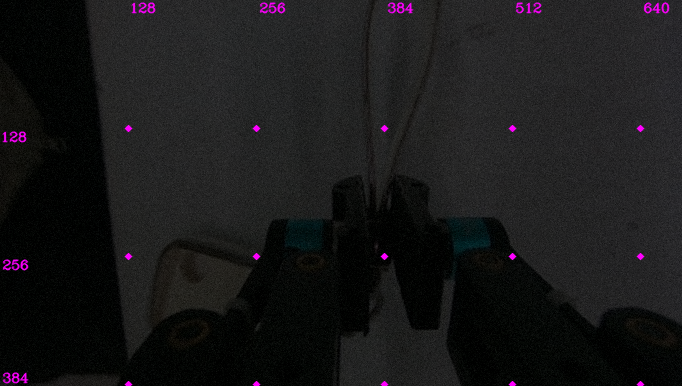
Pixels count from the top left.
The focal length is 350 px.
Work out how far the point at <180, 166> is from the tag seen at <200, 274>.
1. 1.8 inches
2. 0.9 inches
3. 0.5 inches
1

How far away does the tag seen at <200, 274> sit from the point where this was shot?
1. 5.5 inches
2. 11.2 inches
1

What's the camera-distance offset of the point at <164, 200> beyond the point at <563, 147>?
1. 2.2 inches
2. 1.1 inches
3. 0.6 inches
2

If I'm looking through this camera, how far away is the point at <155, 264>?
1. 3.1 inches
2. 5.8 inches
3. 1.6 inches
2

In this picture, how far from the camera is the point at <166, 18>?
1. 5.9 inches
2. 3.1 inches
1

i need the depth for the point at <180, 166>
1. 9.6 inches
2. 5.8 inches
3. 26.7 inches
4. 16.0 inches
2

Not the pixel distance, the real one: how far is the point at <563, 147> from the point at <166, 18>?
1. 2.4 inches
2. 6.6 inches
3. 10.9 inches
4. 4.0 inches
2

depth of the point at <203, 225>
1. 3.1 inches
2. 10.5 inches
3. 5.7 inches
3

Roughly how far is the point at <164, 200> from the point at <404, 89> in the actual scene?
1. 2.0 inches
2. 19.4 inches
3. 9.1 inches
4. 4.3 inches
4

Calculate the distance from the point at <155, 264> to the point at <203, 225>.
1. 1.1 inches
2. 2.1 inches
1

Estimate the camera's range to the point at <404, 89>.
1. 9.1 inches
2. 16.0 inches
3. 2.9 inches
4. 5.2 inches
4

